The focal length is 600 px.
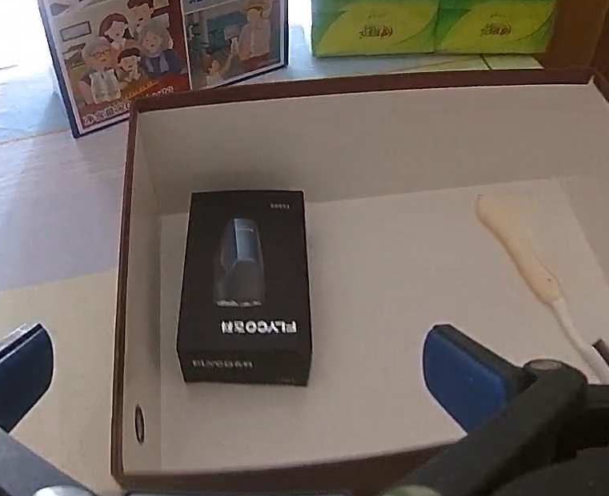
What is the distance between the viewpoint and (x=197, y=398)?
0.37 meters

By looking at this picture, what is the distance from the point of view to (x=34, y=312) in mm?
405

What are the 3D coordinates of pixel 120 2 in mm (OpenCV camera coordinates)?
(-148, -199, 439)

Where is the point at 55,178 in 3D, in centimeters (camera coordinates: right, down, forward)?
(-21.6, -5.9, 48.6)

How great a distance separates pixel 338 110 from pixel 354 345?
16.0 cm

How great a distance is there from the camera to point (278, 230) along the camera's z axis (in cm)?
40.1

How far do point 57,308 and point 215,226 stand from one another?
0.441 ft

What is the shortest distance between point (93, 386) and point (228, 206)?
0.509 feet

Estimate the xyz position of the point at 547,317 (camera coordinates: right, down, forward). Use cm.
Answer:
(18.0, 5.4, 41.5)

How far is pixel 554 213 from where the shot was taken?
47.5 centimetres

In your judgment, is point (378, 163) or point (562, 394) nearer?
point (562, 394)

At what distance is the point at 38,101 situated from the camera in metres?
0.55

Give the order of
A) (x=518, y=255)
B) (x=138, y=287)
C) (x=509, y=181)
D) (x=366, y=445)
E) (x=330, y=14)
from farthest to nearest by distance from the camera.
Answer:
(x=330, y=14) > (x=509, y=181) > (x=518, y=255) > (x=366, y=445) > (x=138, y=287)

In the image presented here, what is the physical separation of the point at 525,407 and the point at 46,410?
0.35 m

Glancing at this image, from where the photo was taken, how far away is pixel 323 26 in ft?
1.88

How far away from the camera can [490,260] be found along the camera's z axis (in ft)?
1.46

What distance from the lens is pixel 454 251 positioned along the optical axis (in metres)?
0.45

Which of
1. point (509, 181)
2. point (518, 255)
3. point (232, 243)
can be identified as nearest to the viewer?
point (232, 243)

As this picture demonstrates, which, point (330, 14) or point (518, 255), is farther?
point (330, 14)

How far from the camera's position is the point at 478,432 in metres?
0.08

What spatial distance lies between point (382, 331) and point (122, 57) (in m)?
0.31

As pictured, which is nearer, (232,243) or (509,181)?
(232,243)

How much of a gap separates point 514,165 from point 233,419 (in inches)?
11.91
